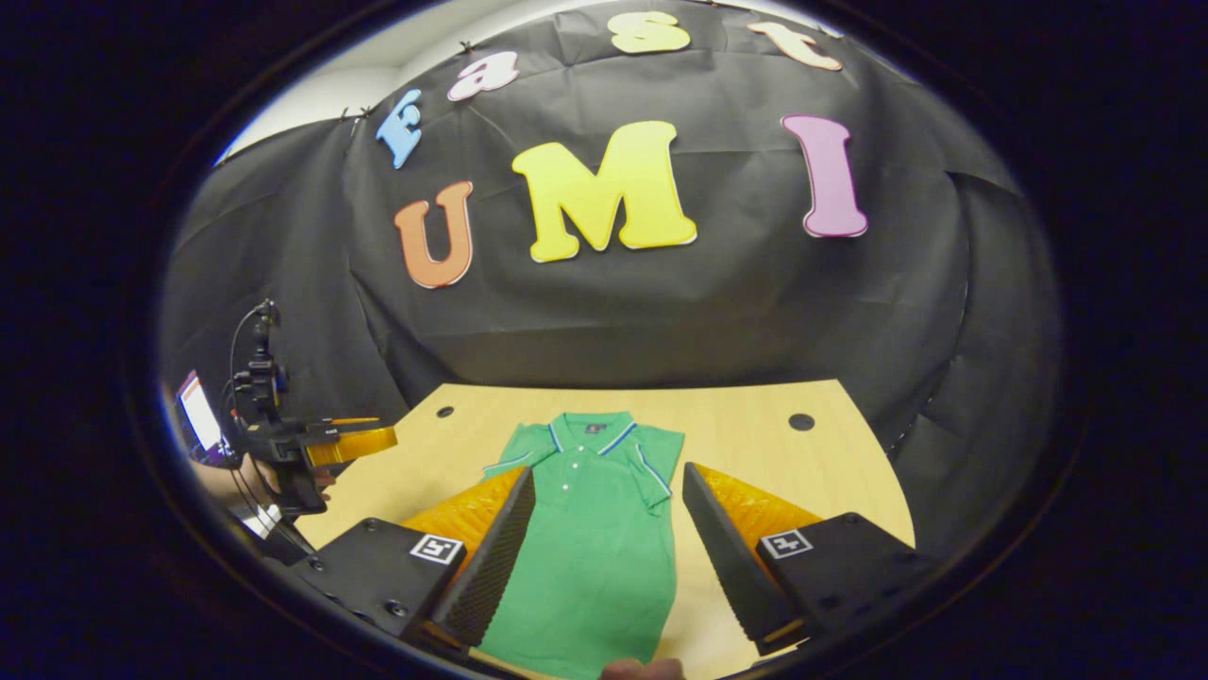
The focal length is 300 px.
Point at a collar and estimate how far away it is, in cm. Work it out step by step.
Position in the image: (568, 440)
Edges: (551, 434), (629, 433)
Size in pixels = √((629 - 551)² + (434 - 433)²) = 78 px
Actual size ≈ 15.6 cm
Distance from the camera = focal length × actual size / size in pixels = 300 × 15.6 / 78 = 60.0 cm
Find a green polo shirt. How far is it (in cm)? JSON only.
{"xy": [601, 572], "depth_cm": 28.5}
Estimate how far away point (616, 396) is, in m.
0.714
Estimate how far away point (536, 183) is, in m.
0.556
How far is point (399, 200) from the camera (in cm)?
63.5
